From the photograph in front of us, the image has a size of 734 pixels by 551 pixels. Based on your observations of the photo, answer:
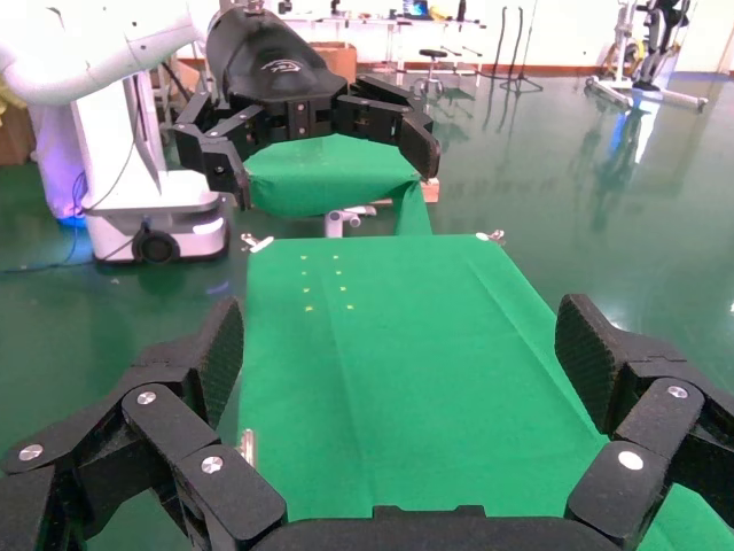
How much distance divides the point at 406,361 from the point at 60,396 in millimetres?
1321

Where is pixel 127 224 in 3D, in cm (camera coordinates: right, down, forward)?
(-102.8, -21.9, 215.0)

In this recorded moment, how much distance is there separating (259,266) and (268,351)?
0.274m

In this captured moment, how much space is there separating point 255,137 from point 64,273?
2.265m

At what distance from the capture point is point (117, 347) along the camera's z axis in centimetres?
177.9

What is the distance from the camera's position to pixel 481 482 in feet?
2.019

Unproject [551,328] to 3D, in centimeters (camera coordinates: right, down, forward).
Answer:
(31.9, 9.3, 86.3)

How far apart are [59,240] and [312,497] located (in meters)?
2.368

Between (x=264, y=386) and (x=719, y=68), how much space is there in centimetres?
652.6

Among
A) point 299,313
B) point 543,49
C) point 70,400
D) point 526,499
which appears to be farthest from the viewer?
point 543,49

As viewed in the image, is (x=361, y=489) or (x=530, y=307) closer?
(x=361, y=489)

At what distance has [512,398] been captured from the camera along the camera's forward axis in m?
0.730

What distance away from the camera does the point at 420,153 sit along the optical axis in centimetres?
28.9

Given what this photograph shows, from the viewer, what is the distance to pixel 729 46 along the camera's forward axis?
5.227 m

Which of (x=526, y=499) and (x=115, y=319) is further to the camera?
(x=115, y=319)

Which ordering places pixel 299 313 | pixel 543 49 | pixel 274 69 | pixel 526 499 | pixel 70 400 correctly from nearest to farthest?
pixel 274 69 → pixel 526 499 → pixel 299 313 → pixel 70 400 → pixel 543 49

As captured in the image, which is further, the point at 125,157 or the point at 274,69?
the point at 125,157

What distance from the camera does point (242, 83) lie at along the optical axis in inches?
12.68

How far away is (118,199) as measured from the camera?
2.113 m

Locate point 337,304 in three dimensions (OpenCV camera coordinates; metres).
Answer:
(-0.054, 0.054, 0.926)

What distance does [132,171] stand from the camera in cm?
211.4

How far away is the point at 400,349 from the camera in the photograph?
0.823m

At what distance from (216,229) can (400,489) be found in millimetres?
1832
